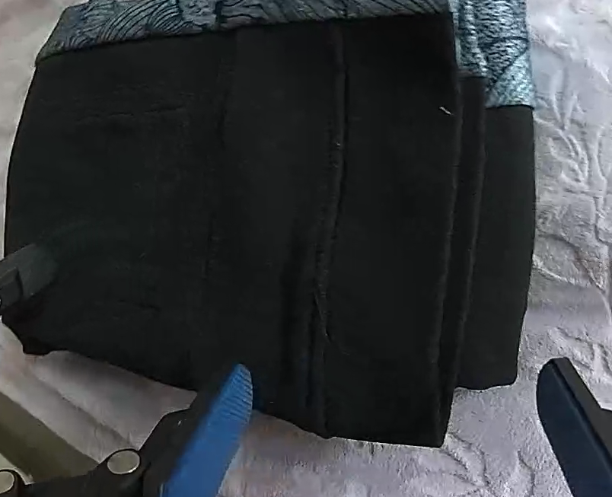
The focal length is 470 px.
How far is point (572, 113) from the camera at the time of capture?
17.7 centimetres

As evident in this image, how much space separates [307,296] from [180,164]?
3.45 inches

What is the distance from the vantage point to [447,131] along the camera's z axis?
0.159m

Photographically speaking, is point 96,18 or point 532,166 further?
point 96,18

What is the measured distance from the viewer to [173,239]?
0.210m

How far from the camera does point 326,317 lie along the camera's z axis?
0.177 m

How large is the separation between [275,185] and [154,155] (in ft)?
0.230

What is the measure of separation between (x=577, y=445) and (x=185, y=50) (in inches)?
8.77

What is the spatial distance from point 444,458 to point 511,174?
13.0 centimetres

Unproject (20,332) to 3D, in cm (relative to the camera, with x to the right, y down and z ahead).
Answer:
(-18.0, 5.1, 24.8)

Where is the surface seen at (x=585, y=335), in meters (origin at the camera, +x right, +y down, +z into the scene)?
(0.121, 0.039, 0.175)

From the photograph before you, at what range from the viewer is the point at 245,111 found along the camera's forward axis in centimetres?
19.4

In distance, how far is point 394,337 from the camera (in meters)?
0.165

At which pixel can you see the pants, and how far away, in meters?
(268, 214), 0.188 meters

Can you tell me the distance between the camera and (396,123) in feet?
0.545

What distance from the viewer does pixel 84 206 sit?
0.232 m
